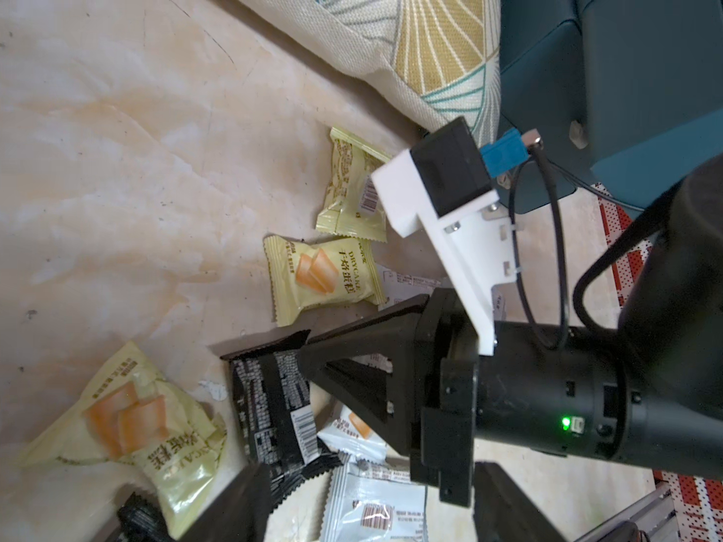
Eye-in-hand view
[request] how far in front of the tool tip is the yellow cookie packet at 352,214, along the approach
(Unit: m) Roughly is fine.
[reply] 0.18 m ahead.
[request] What's the lateral misalignment of the patterned cushion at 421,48 relative to the jaws? (Unit: m) Roughly is fine.
[reply] 0.03 m to the right.
[request] Tell me how to nudge the arm so it's aiming right at the yellow cookie packet at 352,214. (Unit: m) Roughly is fine.
[reply] The offset is 0.01 m to the left and 0.03 m up.
[request] Based on the hand-eye camera, up or down to aim at the patterned cushion?
[reply] I'd say up.
[request] I need to know whether the black packet at 270,385 is less than 0.14 m from the hand's fingertips. (Y/N)
[reply] Y.
